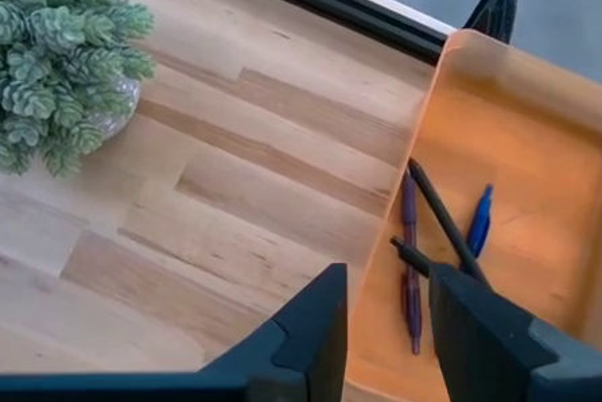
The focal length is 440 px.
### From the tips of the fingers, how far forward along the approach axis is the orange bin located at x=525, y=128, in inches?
Estimated 11.1in.

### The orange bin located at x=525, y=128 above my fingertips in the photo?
Yes.

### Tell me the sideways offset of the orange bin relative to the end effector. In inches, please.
About 5.4in right.

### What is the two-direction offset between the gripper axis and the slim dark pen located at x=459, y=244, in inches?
You'd move 2.7in right and 3.5in down.

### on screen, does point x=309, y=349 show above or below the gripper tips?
Point x=309, y=349 appears below the gripper tips in the frame.

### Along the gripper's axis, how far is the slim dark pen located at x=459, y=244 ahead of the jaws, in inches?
Roughly 8.2in.

